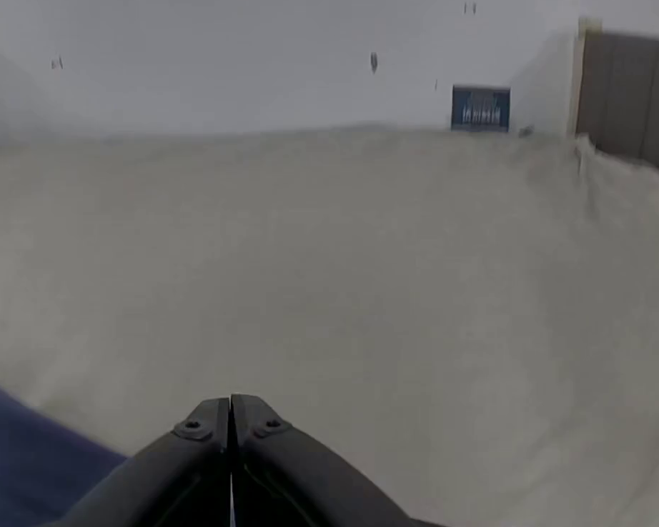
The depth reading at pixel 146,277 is 0.431m.
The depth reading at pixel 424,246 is 0.501m.
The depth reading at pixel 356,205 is 0.598m.
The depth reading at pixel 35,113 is 1.054m.
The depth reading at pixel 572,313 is 0.389m.
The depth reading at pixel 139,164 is 0.777m.
